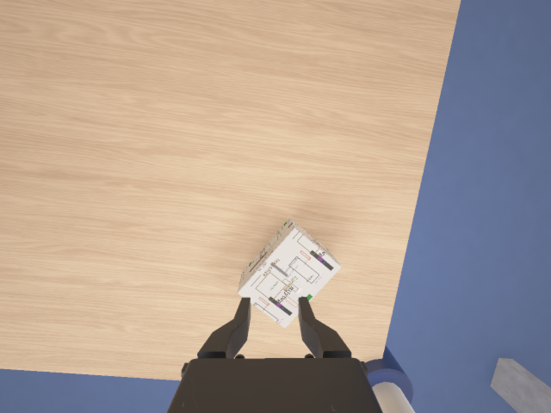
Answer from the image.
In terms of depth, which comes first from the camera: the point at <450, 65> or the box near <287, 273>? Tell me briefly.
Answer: The box near <287, 273> is closest.
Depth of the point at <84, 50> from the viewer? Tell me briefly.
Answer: 0.26 meters, roughly.
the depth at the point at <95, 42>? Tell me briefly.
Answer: 0.26 meters from the camera.
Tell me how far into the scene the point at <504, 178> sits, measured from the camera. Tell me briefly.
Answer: It's roughly 1.26 meters from the lens.
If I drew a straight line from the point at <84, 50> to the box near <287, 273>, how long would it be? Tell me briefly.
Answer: Estimated: 0.34 meters.
